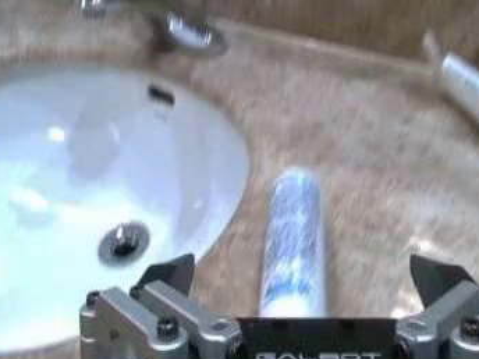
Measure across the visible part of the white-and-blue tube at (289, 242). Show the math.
Actual size ≈ 3.8 cm
Opposite edges: (265, 242), (326, 242)
Apparent size = 326 − 265 = 61 px
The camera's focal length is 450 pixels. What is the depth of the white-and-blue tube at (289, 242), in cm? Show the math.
Distance = focal length × actual size ÷ apparent size = 450 × 3.8 ÷ 61 = 28.0 cm
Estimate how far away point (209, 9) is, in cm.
64.0
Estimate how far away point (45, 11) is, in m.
0.72
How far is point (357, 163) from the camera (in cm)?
39.1
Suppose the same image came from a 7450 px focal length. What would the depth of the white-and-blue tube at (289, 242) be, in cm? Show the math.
Distance = focal length × actual size ÷ apparent size = 7450 × 3.8 ÷ 61 = 464.1 cm
